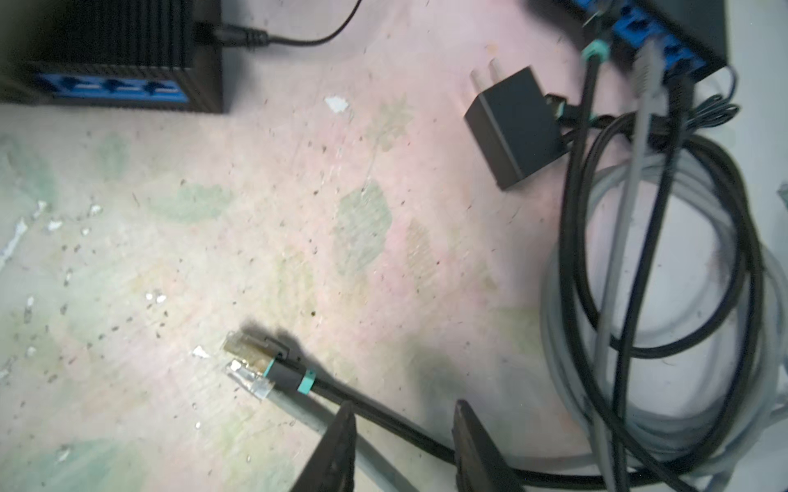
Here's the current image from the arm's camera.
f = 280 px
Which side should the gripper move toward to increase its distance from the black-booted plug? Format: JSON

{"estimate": "right"}

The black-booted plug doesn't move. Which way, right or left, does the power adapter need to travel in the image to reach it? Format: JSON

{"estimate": "left"}

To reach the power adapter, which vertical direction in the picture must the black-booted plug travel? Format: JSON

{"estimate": "up"}

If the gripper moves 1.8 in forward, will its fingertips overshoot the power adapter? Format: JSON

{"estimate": false}

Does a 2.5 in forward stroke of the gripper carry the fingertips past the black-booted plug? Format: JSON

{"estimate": true}

